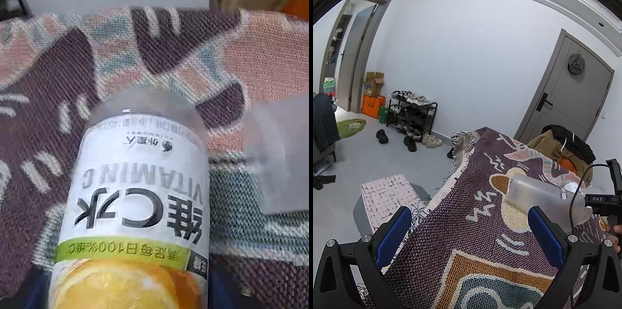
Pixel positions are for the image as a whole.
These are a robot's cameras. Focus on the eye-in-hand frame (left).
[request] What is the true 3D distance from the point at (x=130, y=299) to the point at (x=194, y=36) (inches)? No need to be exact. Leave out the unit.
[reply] 8
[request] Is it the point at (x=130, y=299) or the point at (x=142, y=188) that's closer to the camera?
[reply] point at (x=130, y=299)
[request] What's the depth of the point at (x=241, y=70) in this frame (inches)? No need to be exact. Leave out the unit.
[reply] 9
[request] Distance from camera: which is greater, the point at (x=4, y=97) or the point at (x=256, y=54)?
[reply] point at (x=4, y=97)
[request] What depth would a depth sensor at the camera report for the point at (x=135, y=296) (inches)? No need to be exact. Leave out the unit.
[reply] 3
